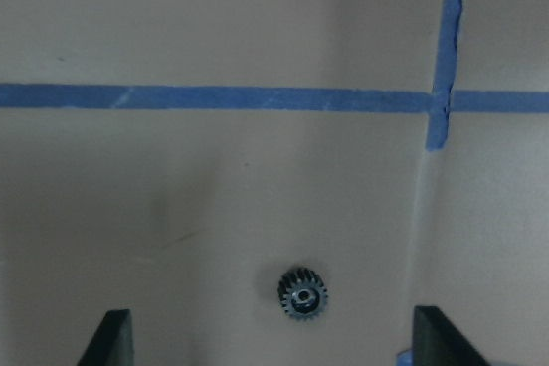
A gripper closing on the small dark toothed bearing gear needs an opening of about 2.2 centimeters.
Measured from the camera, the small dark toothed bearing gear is 20.9 centimeters away.
